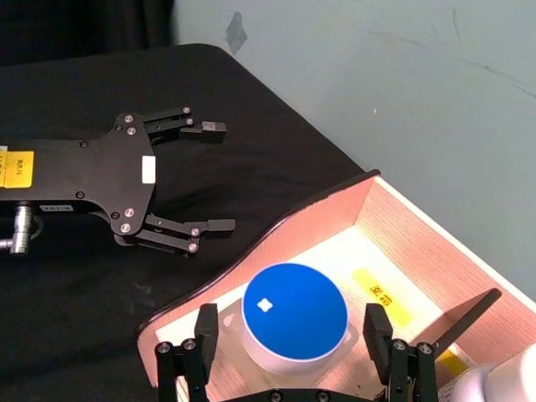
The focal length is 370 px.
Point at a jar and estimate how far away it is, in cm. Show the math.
Pixel: (295, 311)
Edge pixels: (242, 319), (347, 319)
Apparent size = 347 − 242 = 105 px
Real size ≈ 5.1 cm
Depth = focal length × real size / apparent size = 370 × 5.1 / 105 = 18.0 cm
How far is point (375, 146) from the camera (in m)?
0.48
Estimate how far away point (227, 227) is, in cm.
24.0
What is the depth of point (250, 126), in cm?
53.6
